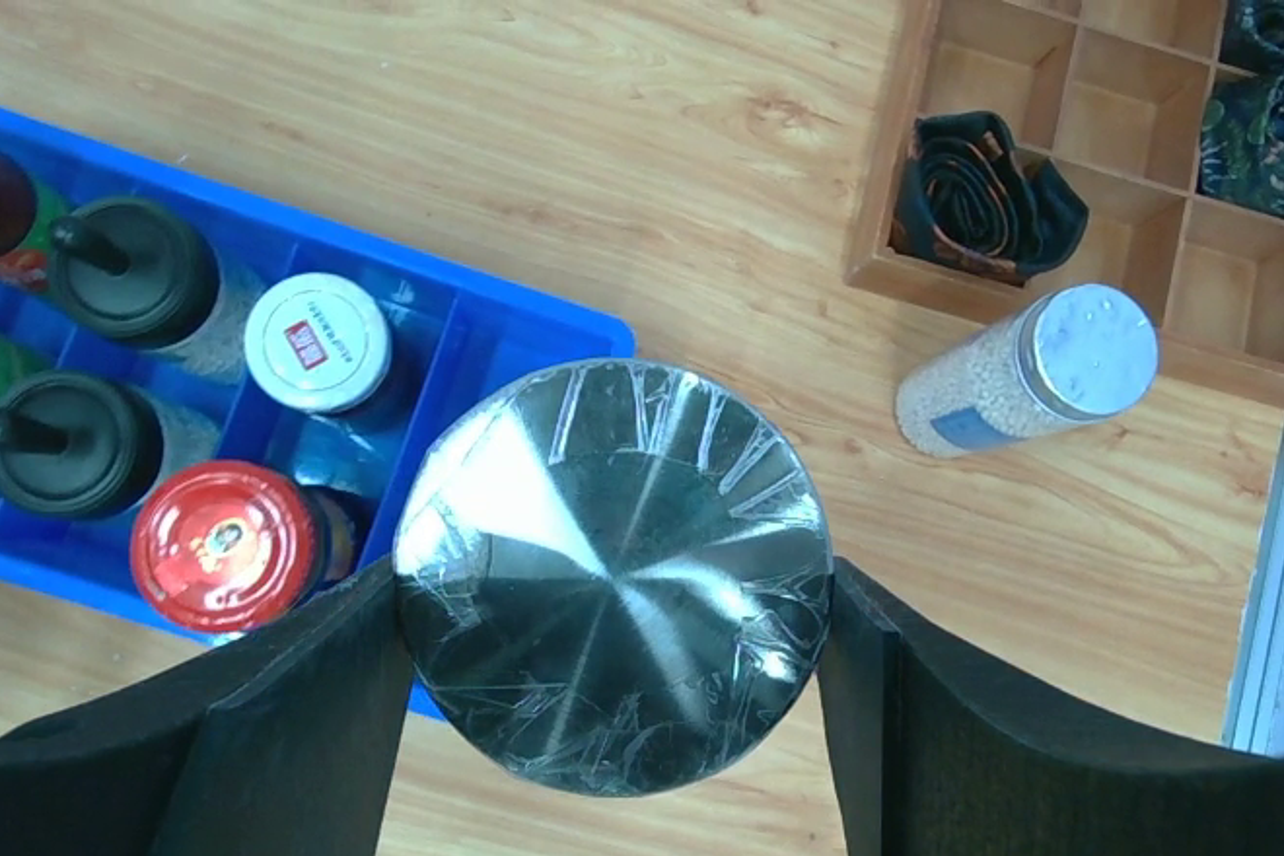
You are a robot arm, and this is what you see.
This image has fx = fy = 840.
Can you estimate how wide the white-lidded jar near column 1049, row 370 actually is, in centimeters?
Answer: roughly 5.4 centimeters
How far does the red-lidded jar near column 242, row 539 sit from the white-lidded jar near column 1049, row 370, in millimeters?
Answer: approx 328 millimeters
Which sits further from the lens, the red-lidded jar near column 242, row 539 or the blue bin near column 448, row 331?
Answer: The more distant is the blue bin.
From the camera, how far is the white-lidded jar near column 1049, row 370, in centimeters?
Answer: Looks like 34.5 centimeters.
